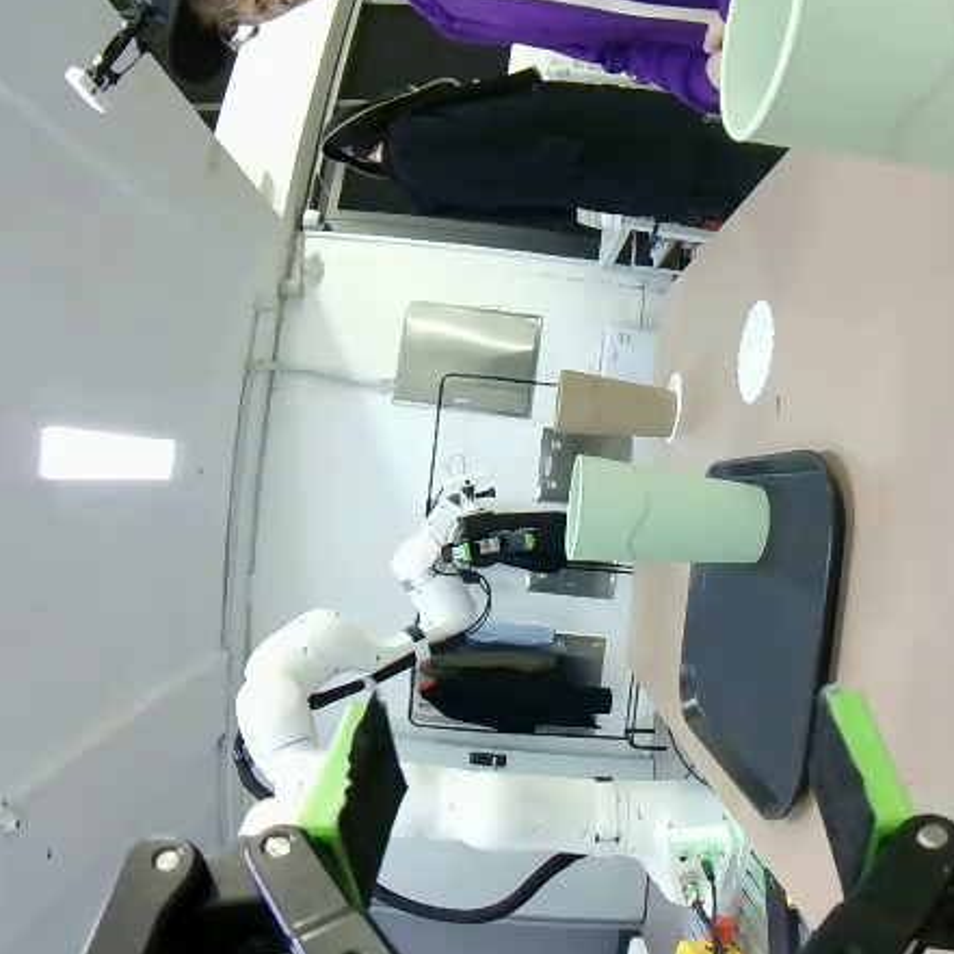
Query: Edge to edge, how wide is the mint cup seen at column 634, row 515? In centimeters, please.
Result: ~7.2 cm.
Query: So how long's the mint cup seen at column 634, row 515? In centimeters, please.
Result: ~16.1 cm.
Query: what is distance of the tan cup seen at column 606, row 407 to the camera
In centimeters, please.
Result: ~101.1 cm.
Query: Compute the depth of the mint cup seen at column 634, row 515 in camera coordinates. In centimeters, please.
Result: ~60.2 cm.
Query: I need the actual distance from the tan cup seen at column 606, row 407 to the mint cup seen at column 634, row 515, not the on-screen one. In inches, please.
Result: ~16.9 in.
